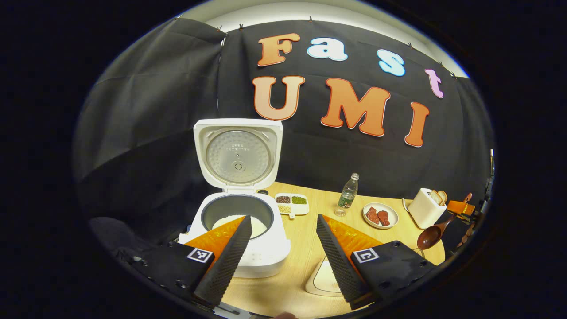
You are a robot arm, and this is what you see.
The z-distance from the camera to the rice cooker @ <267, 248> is 0.240 m.
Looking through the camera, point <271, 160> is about 0.413 m away.
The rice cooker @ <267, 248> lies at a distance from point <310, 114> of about 0.741 m.
